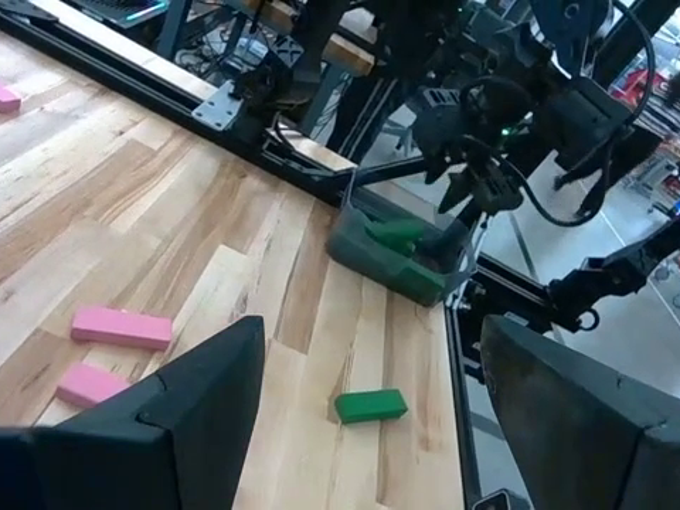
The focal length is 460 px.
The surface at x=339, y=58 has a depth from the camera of 1.634 m.
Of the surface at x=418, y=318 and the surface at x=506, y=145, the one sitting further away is the surface at x=418, y=318.
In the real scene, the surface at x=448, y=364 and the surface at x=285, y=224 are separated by 0.277 m, point to point.
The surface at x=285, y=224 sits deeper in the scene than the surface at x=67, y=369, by 0.276 m.
